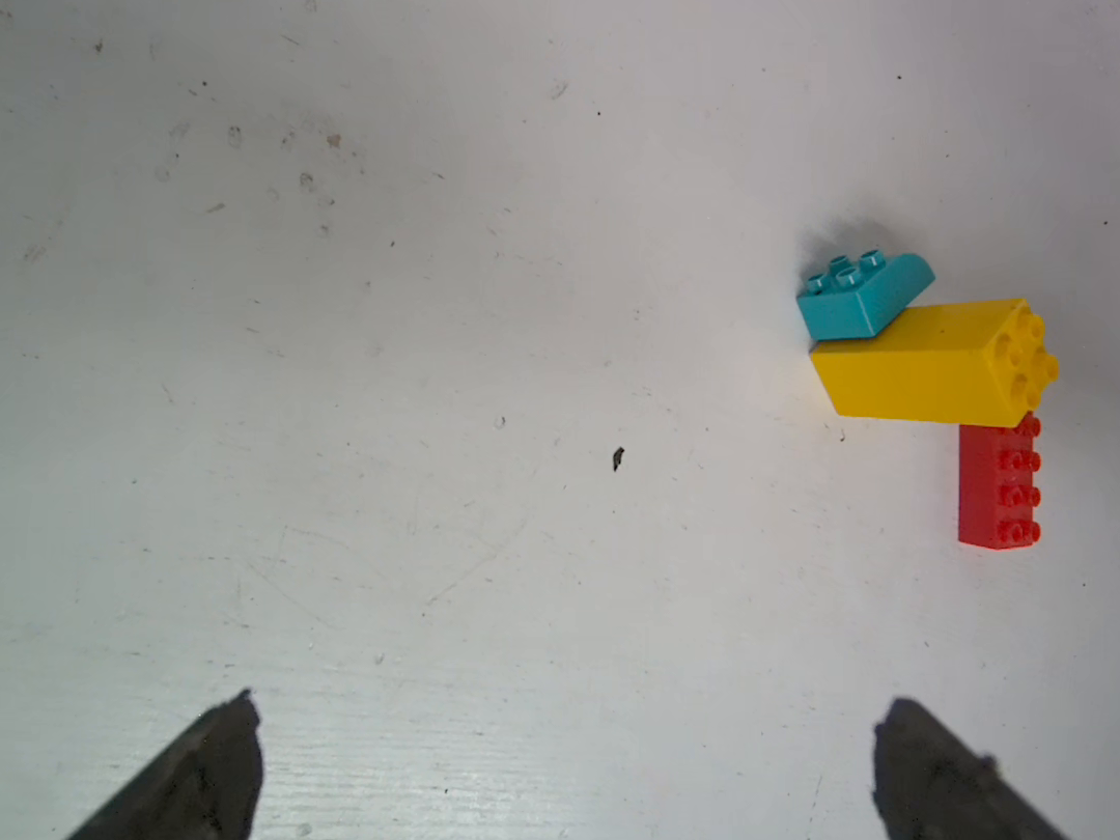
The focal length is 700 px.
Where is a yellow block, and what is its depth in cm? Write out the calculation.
Pixel: (955, 363)
Edges: (930, 306), (940, 422)
Span in the image = sqrt((940 - 930)^2 + (422 - 306)^2) = 116 px
Actual span: about 4.2 cm
Depth = focal length * actual span / span in the image = 700 * 4.2 / 116 = 25.3 cm
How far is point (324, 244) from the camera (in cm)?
21.1
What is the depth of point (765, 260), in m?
0.297
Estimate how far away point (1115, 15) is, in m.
0.452
